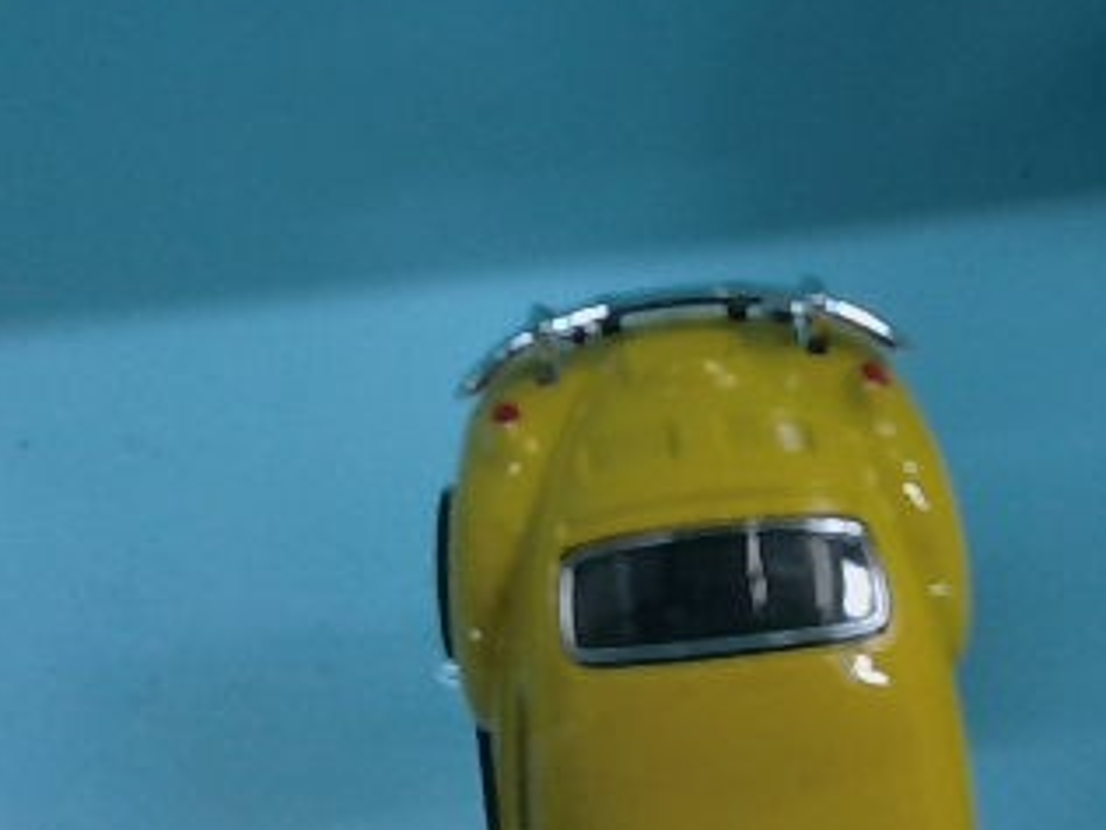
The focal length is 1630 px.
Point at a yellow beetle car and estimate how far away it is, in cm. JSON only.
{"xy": [698, 541], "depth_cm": 14.0}
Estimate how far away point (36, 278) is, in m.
0.21
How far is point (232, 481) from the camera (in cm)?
21.3
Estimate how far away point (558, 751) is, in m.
0.14
